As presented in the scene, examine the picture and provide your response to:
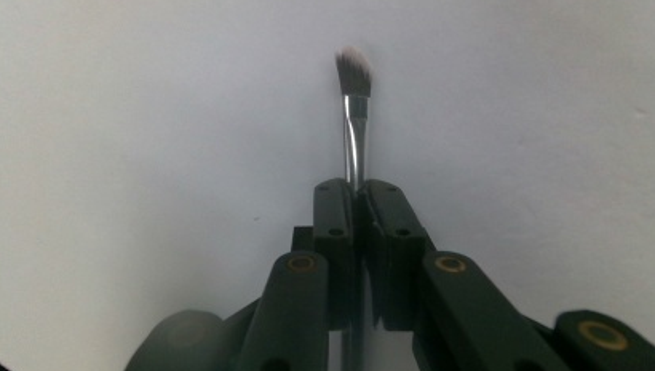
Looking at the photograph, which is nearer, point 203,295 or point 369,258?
point 369,258

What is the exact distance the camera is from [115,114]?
11.6 cm

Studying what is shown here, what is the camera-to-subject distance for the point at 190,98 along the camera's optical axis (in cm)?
11.3

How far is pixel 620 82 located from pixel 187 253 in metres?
0.145

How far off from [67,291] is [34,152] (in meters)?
0.051

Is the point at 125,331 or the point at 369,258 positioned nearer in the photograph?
the point at 369,258

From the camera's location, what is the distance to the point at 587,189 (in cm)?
10.5

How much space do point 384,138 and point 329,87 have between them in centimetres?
2.3

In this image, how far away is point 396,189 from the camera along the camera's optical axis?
10.5cm

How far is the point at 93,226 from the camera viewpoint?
0.121m

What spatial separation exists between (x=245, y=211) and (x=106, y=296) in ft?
0.204

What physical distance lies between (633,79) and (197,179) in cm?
13.6

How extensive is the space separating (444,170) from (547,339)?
0.193 feet

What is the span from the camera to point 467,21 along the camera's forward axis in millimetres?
103

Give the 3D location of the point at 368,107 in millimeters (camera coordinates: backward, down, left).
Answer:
(-107, -24, -13)

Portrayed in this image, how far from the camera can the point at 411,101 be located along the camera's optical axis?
10.7 cm

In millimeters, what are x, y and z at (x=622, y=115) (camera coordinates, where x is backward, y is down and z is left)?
(-102, -20, -87)

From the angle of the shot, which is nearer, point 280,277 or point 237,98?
point 280,277

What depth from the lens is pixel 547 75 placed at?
103mm

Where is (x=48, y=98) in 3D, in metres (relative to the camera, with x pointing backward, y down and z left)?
(-0.118, -0.030, 0.096)

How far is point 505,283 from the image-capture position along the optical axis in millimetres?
110
